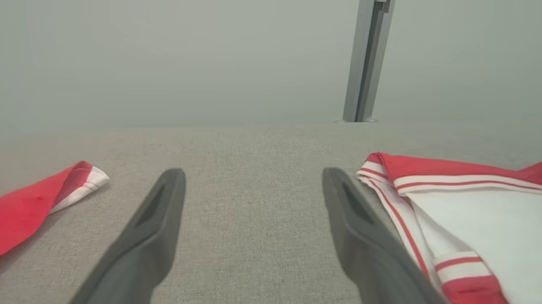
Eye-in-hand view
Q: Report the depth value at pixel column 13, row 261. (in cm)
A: 23.5 cm
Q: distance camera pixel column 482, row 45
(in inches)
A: 28.6 in
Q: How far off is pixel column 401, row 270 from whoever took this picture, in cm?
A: 7.0 cm
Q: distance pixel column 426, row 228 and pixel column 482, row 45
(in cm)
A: 64.0 cm
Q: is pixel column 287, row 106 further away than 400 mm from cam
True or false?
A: true
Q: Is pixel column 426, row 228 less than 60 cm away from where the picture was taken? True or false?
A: true
